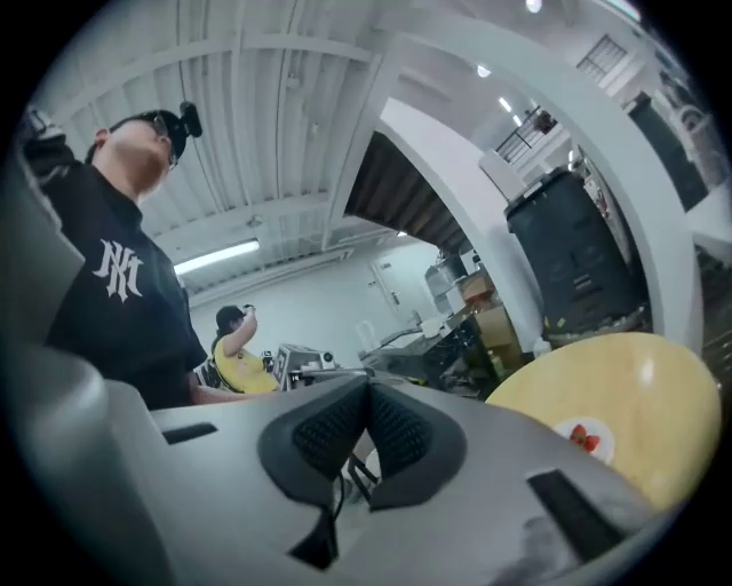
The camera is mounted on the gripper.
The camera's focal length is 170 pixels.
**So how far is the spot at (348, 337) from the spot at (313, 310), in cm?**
It's about 76.8 cm.

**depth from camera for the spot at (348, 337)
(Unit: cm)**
Maybe 301.1 cm.

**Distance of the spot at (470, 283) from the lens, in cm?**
Close to 147.0 cm.

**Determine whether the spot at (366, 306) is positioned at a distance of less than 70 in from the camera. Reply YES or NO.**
NO

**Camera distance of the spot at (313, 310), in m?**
Around 2.974 m.

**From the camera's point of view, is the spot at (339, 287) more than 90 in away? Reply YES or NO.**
YES

